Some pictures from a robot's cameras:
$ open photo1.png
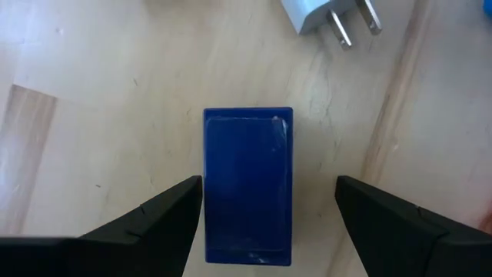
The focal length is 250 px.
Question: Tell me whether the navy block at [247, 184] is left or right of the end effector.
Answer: left

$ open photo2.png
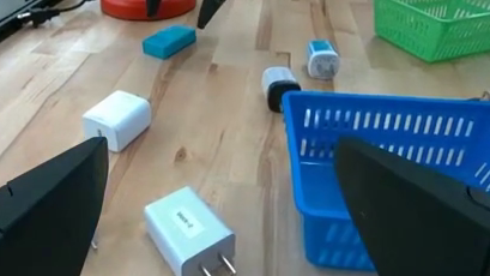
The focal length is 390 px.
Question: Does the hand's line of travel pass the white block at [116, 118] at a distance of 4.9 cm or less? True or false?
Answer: false

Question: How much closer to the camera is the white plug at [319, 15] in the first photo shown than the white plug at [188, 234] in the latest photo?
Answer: 12.5 cm

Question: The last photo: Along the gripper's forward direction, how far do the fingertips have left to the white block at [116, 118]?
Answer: 18.0 cm

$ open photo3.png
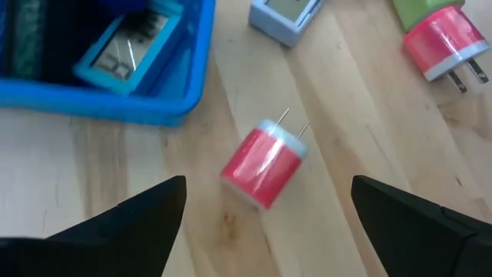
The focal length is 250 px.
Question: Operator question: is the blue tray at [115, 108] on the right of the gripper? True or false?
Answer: false

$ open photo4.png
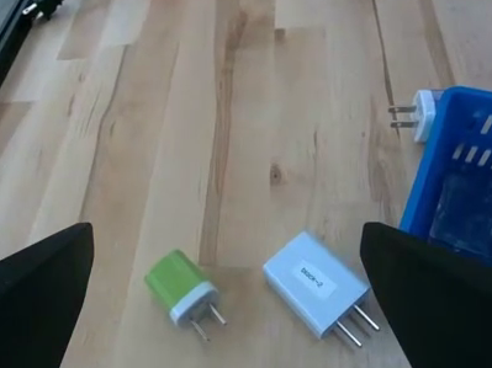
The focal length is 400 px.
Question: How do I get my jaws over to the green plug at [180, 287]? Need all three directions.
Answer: left 1.8 cm / down 8.5 cm / forward 9.1 cm

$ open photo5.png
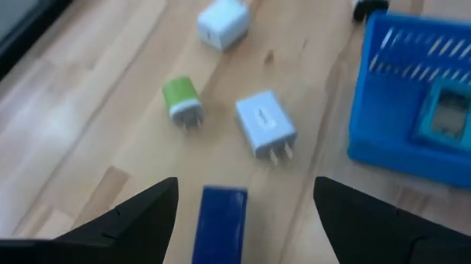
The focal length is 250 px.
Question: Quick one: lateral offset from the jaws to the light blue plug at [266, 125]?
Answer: right 2.3 cm

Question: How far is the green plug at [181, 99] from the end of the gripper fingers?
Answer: 12.5 cm

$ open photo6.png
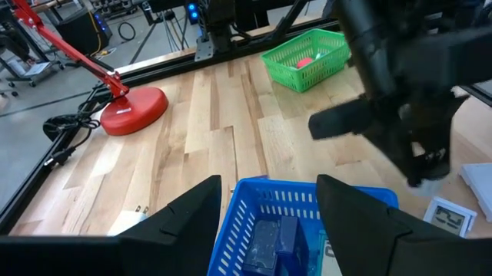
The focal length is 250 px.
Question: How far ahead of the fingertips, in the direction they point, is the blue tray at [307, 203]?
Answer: 12.6 cm

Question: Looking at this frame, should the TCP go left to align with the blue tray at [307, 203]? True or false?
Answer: false

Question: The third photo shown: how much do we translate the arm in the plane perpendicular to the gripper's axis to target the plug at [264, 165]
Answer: left 0.3 cm / up 0.7 cm

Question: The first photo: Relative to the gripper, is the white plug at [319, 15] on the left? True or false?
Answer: false

